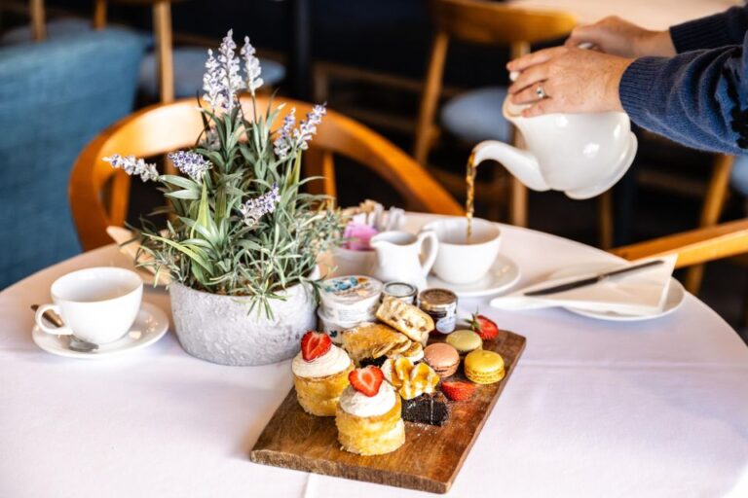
depth at the butter knife at (594,278) (meters): 1.7
depth at the white teacup at (94,303) (meters): 1.5
depth at the grey concrete planter at (242,328) (meters): 1.5
depth at the white teapot at (566,151) (meters): 1.6
depth at the white napkin at (604,292) (meters): 1.6
depth at point (365,256) (meters): 1.6
d_depth(point (147,146), the white saucer at (130,342)) (meters): 0.5
point (76,383) distance from lens (meters): 1.5
